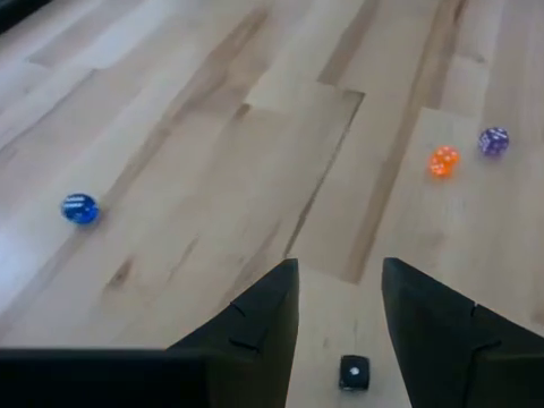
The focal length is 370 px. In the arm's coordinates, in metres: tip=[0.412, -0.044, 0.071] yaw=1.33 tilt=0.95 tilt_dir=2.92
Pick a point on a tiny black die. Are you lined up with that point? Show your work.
Tiny black die: at (354, 372)
Spot straight below the gripper: (335, 345)
Offset right in the image ≈ 0.008 m
Offset up in the image ≈ -0.015 m
Image right, in the arm's axes = (cos(yaw), sin(yaw)) = (cos(1.33), sin(1.33)) = (0.238, 0.971)
Image up, in the arm's axes = (-sin(yaw), cos(yaw)) = (-0.971, 0.238)
Move = offset right * image right + offset up * image up = 0.008 * (0.238, 0.971) + (-0.015) * (-0.971, 0.238) = (0.016, 0.004) m
New position = tip + move = (0.412, -0.044) + (0.016, 0.004) = (0.428, -0.040) m
Length of the move = sqrt(0.016^2 + 0.004^2) = 0.016 m
Lined up (within 0.02 m)? 0.016 < 0.02, so yes
